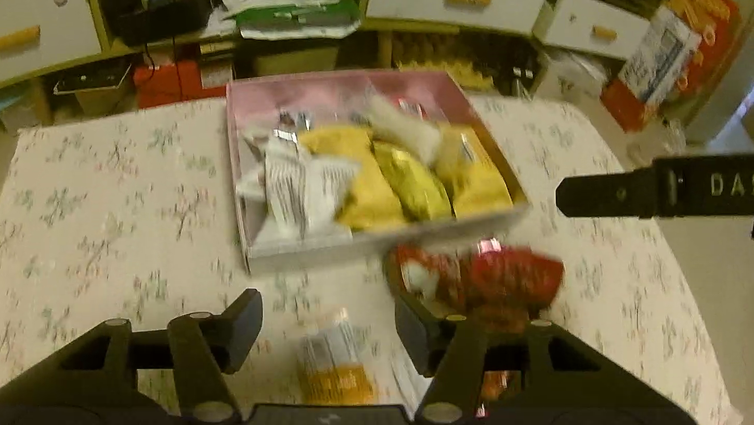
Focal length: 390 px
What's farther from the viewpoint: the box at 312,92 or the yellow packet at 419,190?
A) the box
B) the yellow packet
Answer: A) the box
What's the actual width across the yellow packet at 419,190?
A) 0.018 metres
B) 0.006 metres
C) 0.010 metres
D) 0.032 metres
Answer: D) 0.032 metres
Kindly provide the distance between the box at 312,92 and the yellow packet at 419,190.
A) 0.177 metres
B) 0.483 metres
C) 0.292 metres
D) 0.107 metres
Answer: A) 0.177 metres
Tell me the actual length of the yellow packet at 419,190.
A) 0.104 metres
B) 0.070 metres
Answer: B) 0.070 metres
